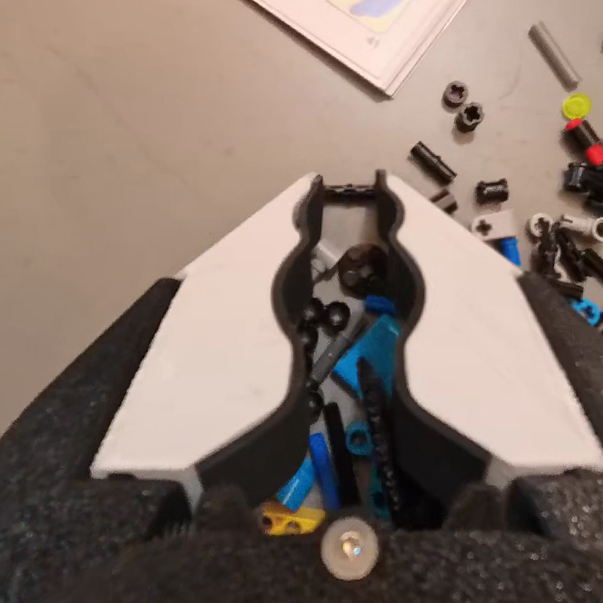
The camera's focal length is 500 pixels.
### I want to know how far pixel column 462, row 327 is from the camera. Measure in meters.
Approx. 0.083 meters.

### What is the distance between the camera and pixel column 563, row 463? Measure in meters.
Approx. 0.064 meters.

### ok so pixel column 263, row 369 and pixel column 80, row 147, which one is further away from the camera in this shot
Pixel column 80, row 147.

